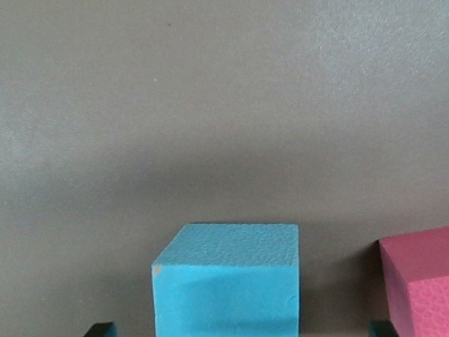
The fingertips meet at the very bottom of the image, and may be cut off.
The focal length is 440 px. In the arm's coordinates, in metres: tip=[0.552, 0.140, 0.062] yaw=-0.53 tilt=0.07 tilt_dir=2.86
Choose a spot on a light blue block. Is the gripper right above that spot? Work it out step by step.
Light blue block: pixel (223, 277)
Where the gripper would land: (246, 318)
Gap right in the picture ≈ -0.008 m
Gap up in the picture ≈ 0.016 m
Picture right, in the arm's axes = (cos(yaw), sin(yaw)) = (cos(-0.53), sin(-0.53)) = (0.863, -0.506)
Picture up, in the arm's axes = (-sin(yaw), cos(yaw)) = (0.506, 0.863)
Move = gap right · picture right + gap up · picture up = -0.008 · (0.863, -0.506) + 0.016 · (0.506, 0.863) = (0.001, 0.018) m
Target = tip + move = (0.552, 0.140) + (0.001, 0.018) = (0.553, 0.158) m
Length of the move = √(0.001² + 0.018²) = 0.018 m
Lined up (within 0.02 m)? 0.018 < 0.02, so yes
